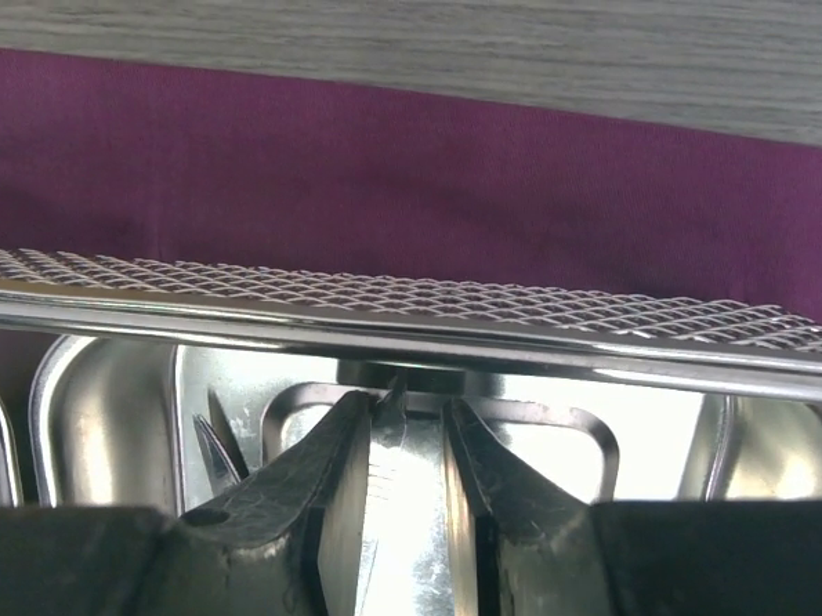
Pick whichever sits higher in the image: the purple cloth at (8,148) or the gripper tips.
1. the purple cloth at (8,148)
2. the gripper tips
1.

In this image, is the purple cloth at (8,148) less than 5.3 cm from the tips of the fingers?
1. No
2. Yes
1.

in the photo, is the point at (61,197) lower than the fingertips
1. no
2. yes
1.

